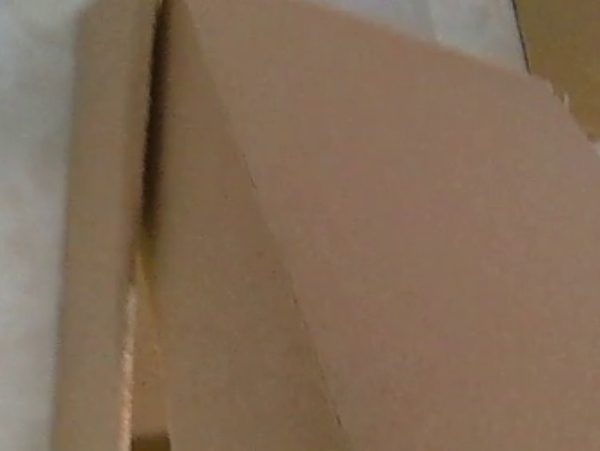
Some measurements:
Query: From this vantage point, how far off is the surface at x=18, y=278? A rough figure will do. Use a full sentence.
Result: The surface at x=18, y=278 has a depth from the camera of 190 millimeters.
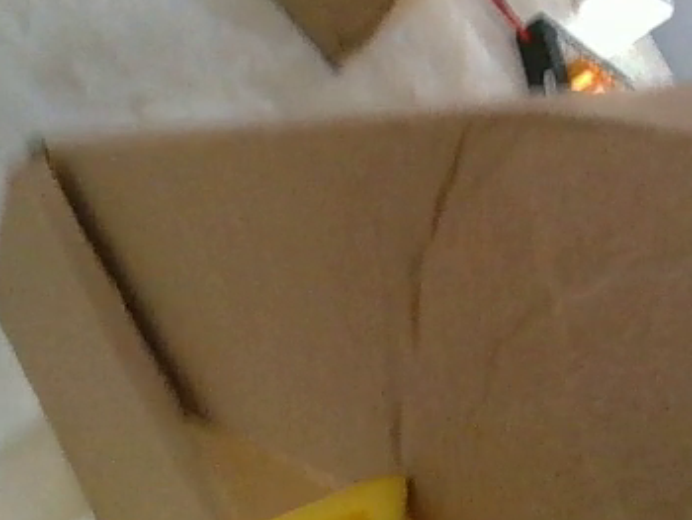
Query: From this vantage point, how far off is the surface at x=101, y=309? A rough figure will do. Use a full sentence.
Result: The surface at x=101, y=309 has a depth from the camera of 143 millimeters.
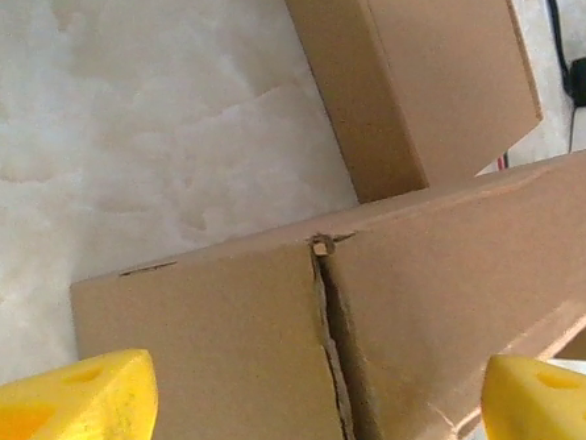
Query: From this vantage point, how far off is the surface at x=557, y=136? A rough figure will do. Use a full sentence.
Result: The surface at x=557, y=136 has a depth from the camera of 482 millimeters.
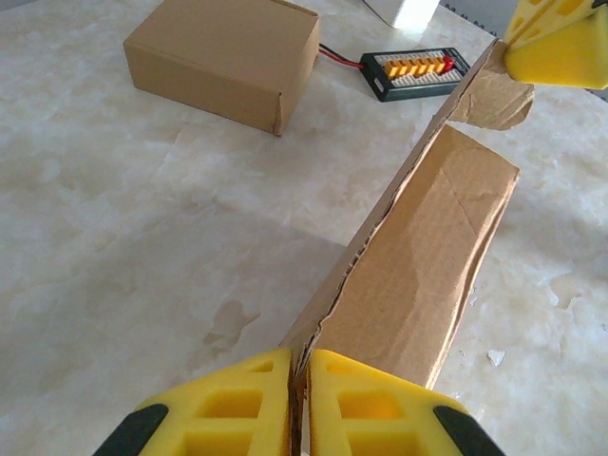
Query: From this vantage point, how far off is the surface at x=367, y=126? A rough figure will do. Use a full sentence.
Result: The surface at x=367, y=126 has a depth from the camera of 413 millimeters.
